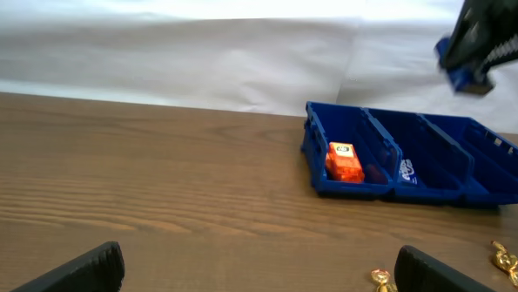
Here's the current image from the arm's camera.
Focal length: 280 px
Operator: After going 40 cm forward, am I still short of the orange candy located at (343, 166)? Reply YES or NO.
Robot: NO
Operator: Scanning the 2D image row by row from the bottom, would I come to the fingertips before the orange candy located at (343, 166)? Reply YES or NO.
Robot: YES
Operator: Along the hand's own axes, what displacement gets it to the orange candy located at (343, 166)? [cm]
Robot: 10.6 cm to the right; 10.9 cm down; 27.8 cm forward
